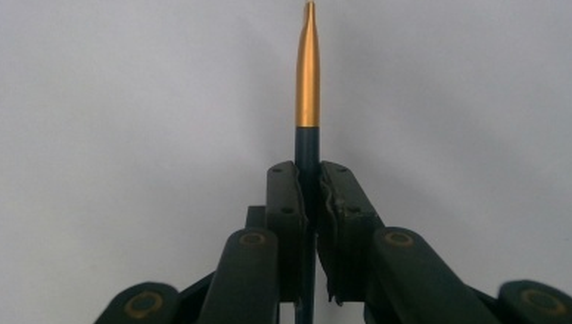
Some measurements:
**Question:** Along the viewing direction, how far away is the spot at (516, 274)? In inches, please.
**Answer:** 5.1 inches

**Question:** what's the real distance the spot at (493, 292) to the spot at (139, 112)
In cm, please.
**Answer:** 16.3 centimeters

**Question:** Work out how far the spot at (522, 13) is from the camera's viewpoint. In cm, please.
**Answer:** 12.4 centimeters

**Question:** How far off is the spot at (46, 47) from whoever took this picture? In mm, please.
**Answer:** 130 millimeters

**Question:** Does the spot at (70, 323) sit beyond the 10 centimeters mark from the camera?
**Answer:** yes

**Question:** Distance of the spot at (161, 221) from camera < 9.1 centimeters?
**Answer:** no

